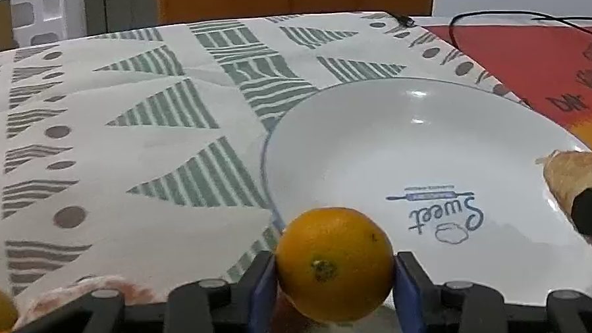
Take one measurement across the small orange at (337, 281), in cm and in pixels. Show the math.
True size ~ 3.6 cm
Opposite edges: (327, 208), (343, 324)
Apparent size = sqrt((343 - 327)**2 + (324 - 208)**2) = 117 px
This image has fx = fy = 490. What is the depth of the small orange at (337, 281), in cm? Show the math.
Depth = focal length * true size / apparent size = 490 * 3.6 / 117 = 15.1 cm
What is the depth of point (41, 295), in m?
0.183
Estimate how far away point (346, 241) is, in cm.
14.1
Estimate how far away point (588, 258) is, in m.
0.233
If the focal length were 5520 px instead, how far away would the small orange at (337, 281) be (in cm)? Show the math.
Depth = focal length * true size / apparent size = 5520 * 3.6 / 117 = 169.8 cm
